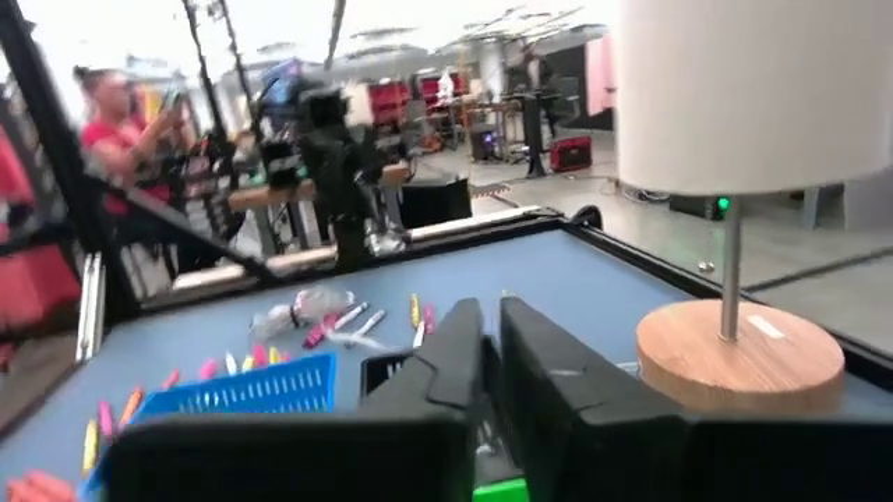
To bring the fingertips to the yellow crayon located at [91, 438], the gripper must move 0.314 m to the left, 0.232 m down and 0.208 m forward.
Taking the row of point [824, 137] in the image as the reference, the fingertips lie below it.
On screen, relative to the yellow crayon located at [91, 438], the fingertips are higher.
